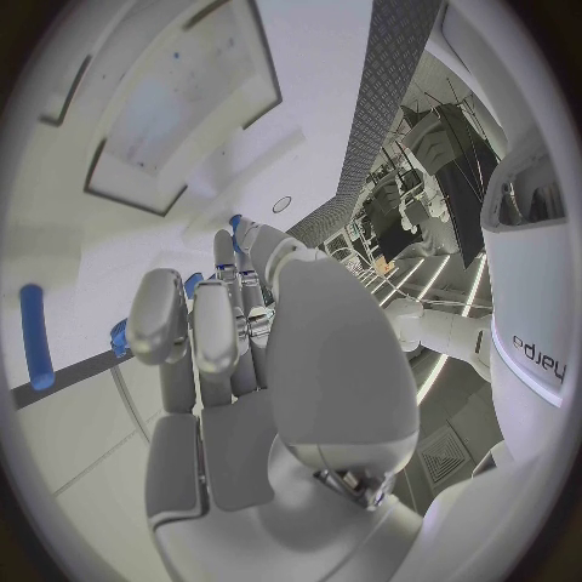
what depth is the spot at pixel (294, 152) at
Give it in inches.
3.9 in
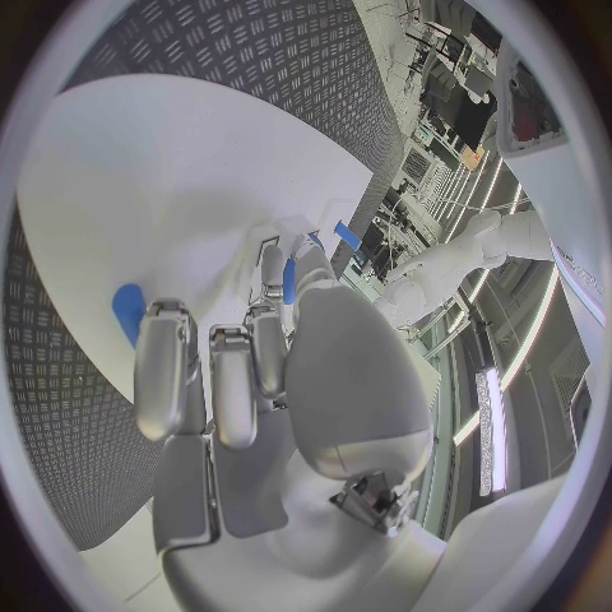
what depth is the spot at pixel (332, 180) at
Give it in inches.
6.4 in
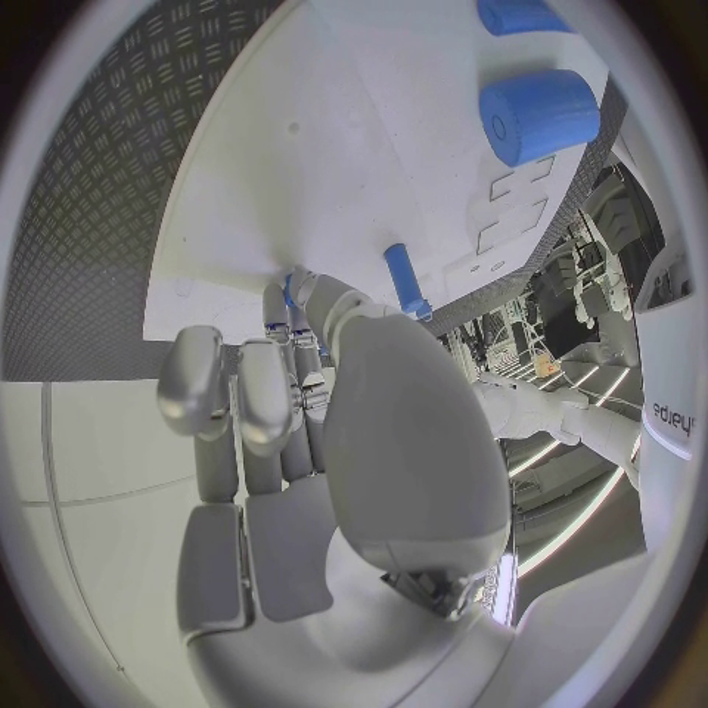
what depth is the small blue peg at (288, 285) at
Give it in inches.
4.8 in
